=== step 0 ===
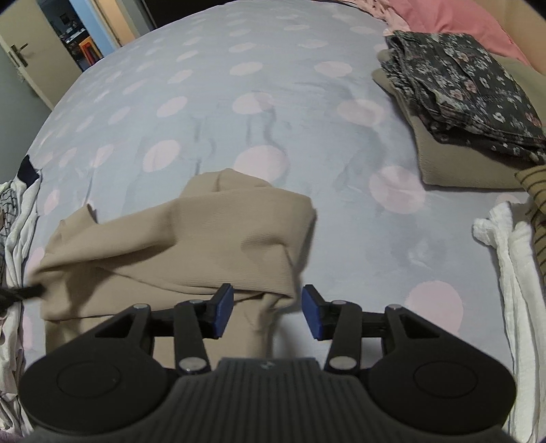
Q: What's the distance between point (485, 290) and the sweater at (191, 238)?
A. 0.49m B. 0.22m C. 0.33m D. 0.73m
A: C.
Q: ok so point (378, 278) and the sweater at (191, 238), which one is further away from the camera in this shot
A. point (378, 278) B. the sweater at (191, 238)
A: B.
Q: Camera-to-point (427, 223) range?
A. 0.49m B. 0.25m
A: B.
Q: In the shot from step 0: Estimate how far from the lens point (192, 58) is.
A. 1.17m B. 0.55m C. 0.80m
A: B.
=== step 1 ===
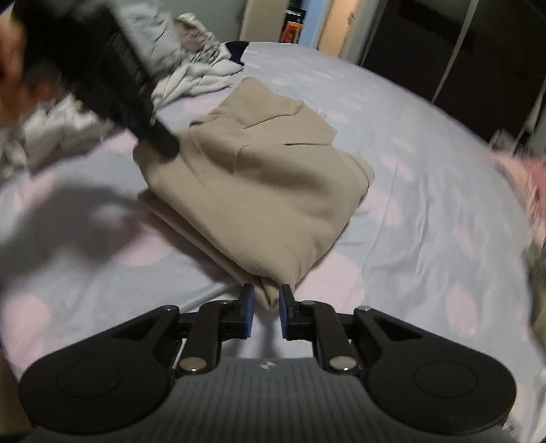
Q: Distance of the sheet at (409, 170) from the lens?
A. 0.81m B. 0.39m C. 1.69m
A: B.
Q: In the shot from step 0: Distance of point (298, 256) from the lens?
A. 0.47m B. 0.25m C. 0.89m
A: B.
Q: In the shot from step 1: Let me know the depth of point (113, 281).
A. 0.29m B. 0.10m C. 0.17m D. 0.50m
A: C.
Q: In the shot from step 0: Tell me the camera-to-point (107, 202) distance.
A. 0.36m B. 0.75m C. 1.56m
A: A.
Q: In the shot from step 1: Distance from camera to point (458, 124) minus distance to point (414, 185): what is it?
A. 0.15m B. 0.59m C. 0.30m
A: B.
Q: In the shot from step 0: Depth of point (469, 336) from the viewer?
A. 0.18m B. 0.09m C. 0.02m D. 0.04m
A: A.
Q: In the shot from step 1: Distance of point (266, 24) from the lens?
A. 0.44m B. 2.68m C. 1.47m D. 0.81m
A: C.
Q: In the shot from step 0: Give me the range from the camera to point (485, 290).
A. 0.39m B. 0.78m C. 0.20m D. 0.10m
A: C.
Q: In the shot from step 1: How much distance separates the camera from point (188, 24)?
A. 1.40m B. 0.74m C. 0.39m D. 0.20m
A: C.
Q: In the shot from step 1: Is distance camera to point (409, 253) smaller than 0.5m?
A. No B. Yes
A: B.
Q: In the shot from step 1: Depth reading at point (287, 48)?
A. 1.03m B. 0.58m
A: A.
